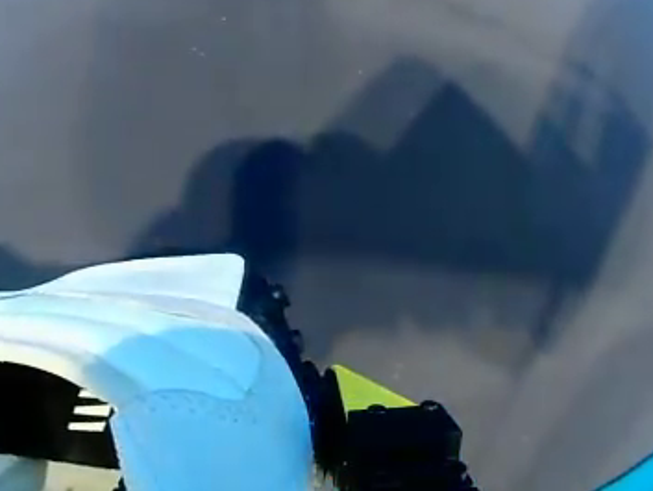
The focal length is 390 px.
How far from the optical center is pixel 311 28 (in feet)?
0.59

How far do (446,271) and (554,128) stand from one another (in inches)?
4.24

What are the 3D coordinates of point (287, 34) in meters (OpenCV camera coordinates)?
(-0.019, -0.108, 0.179)

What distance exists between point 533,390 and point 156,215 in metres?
0.24

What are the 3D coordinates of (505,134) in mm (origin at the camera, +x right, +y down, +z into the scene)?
(99, -59, 192)

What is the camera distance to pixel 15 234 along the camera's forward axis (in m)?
0.17

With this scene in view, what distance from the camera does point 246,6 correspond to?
0.18 metres

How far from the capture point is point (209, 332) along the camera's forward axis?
81mm

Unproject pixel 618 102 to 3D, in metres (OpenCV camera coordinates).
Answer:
(0.202, -0.091, 0.198)

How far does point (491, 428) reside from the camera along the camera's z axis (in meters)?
0.21

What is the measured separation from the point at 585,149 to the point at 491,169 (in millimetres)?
75

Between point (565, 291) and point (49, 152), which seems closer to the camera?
point (49, 152)

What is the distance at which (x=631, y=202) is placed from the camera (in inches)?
8.03

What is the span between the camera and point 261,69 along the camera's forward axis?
7.07 inches

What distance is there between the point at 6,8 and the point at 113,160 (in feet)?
0.51

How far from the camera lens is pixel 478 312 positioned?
199 millimetres

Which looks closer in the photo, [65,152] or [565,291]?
[65,152]

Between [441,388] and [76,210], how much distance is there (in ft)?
0.72

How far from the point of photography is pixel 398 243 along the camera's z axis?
0.19 meters

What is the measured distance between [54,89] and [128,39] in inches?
2.09
